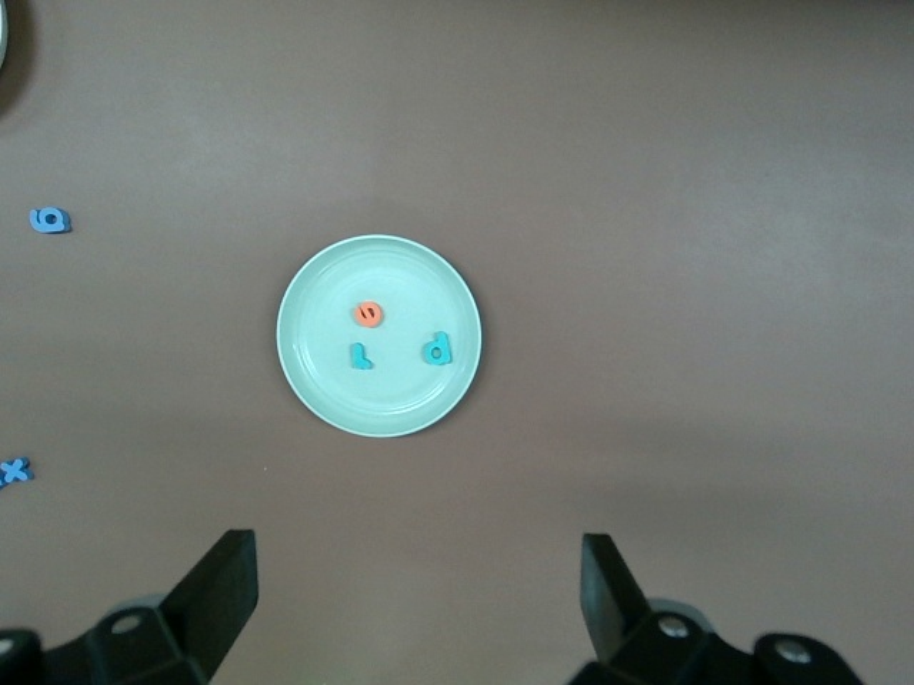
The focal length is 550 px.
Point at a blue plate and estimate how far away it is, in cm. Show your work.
Position in the image: (382, 378)
Opposite edges: (277, 336), (480, 336)
Apparent size = 480 - 277 = 203 px
Physical size: about 19.8 cm
Distance from the camera = focal length * physical size / apparent size = 550 * 19.8 / 203 = 53.6 cm
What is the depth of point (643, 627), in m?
0.106
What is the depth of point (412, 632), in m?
0.609
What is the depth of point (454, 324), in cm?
55.2
